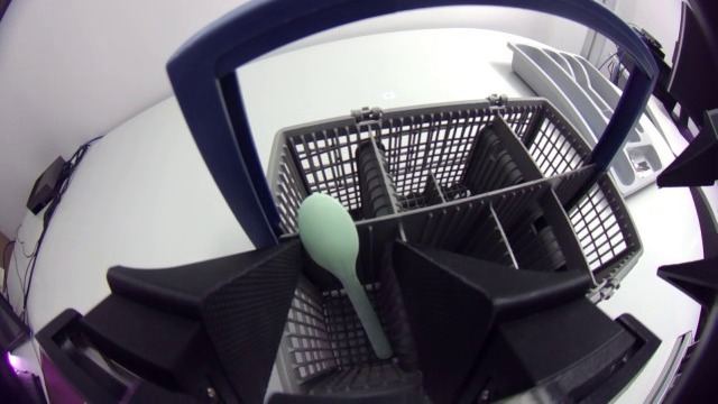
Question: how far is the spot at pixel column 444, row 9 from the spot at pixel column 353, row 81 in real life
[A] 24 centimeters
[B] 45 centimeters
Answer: B

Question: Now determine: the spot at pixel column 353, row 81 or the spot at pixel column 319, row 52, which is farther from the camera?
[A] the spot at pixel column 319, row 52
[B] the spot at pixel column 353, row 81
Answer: A

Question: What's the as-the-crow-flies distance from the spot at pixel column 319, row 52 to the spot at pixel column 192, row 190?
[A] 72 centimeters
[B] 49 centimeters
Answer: B

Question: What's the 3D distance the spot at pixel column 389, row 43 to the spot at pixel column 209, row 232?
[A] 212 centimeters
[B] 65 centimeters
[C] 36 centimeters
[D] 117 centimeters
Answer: B

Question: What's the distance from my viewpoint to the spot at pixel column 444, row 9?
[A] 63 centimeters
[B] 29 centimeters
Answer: A

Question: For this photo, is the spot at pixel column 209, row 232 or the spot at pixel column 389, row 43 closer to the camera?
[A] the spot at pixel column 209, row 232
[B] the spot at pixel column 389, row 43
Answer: A

